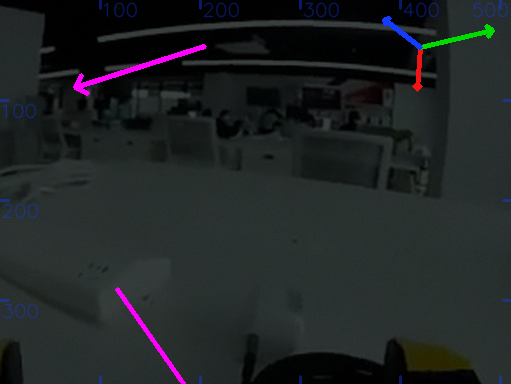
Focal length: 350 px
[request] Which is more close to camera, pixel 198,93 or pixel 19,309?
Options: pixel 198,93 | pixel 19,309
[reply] pixel 19,309
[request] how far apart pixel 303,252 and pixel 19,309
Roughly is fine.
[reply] 1 foot
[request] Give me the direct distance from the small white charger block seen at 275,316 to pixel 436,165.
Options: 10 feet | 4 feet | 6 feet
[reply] 10 feet
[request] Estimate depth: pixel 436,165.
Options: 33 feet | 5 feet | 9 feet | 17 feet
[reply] 9 feet
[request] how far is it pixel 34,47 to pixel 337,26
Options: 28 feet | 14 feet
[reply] 14 feet
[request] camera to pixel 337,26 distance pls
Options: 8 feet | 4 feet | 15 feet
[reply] 15 feet
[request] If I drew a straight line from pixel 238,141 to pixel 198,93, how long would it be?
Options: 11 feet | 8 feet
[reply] 8 feet
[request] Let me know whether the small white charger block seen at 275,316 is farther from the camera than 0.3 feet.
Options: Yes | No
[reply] Yes
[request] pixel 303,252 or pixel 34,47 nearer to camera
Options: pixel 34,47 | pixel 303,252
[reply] pixel 303,252
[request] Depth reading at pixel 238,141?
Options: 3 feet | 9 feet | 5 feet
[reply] 9 feet
